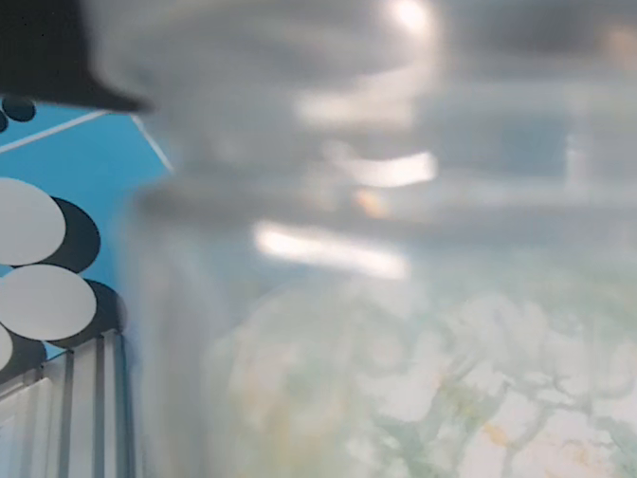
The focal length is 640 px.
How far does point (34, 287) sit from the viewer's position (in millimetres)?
682

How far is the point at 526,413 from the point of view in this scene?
0.329 metres

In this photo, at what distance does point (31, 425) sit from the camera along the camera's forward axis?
63.8 centimetres

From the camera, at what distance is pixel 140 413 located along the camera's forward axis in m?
0.597

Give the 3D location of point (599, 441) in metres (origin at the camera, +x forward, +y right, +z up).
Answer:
(0.311, 0.151, -0.102)

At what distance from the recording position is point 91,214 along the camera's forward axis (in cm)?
65.9

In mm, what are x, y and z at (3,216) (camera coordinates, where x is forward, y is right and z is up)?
(649, -252, 11)

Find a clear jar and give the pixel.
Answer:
(527, 358)

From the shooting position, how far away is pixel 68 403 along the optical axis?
2.111 feet

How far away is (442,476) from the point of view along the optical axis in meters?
0.336

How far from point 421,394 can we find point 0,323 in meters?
0.478

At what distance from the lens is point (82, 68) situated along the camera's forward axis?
8.8 cm
